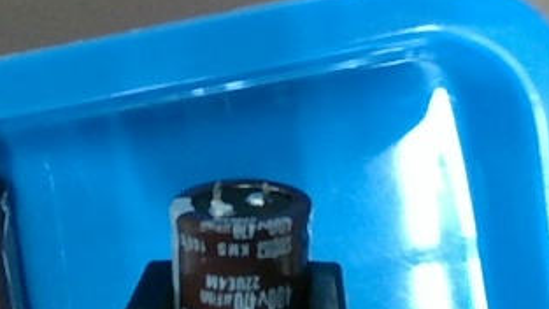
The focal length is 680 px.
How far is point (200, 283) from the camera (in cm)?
13.7
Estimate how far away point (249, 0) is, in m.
0.183
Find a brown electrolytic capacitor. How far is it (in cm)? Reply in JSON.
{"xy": [241, 308], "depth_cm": 13.6}
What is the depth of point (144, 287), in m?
0.147
